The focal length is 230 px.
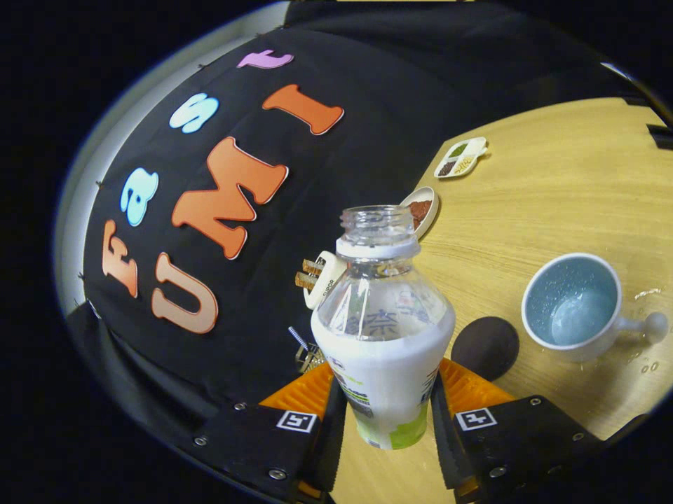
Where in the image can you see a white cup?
(574, 308)

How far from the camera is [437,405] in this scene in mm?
75

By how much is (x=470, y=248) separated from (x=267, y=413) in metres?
0.331

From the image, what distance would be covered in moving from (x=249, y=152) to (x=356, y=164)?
32.9 cm

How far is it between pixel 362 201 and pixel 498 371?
60.1cm

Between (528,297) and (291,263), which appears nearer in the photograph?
(528,297)

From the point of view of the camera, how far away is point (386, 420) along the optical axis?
0.092 m

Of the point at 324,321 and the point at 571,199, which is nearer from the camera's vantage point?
the point at 324,321

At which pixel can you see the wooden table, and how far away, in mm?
(563, 196), 171 mm

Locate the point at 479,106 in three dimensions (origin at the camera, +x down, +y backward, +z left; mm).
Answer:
(-713, -618, -524)

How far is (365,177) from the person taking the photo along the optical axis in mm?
653

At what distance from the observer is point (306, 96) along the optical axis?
57.6cm

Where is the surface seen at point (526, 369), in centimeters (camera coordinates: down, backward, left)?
(13.1, -13.2, -17.2)

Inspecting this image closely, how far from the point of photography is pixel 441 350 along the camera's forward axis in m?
0.077

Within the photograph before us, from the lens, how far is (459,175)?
1.352 feet

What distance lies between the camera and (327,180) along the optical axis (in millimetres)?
640

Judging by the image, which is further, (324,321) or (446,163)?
(446,163)

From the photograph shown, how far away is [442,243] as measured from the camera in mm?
360

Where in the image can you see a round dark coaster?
(485, 347)

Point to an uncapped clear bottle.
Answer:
(381, 329)

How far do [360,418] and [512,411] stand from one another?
3.60 inches
